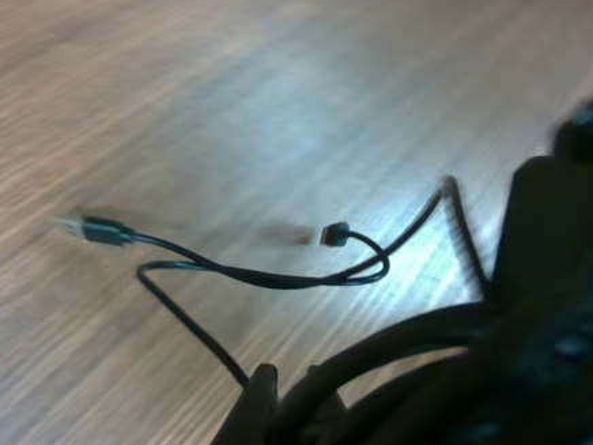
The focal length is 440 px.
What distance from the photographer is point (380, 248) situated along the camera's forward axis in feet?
1.04

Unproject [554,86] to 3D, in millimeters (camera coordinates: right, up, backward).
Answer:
(273, 144, -467)

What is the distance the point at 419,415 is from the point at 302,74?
0.855 ft

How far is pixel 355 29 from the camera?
318 millimetres

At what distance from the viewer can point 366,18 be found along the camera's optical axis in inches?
12.80

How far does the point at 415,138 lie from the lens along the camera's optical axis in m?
0.34

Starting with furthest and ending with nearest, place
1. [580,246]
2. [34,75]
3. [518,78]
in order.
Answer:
[518,78], [34,75], [580,246]

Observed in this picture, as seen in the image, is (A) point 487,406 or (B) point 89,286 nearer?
(A) point 487,406

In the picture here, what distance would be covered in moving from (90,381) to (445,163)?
0.969ft

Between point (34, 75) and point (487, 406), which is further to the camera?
point (34, 75)

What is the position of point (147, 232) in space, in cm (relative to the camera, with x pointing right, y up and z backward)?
(-7.8, -0.5, -22.9)

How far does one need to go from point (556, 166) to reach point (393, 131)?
247 mm

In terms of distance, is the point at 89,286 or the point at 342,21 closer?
the point at 89,286

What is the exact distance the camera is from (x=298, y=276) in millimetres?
277

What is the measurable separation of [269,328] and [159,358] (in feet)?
0.22

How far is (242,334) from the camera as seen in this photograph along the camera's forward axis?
0.25 m

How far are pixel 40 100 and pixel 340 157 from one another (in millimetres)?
179

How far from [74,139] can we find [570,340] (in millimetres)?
220

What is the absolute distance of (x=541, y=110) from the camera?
450 millimetres

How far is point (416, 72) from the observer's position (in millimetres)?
350

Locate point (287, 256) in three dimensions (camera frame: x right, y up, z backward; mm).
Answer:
(-6, -21, -274)

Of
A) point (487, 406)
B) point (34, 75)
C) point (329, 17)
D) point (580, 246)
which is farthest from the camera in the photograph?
point (329, 17)

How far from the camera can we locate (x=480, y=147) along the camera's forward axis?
389 mm
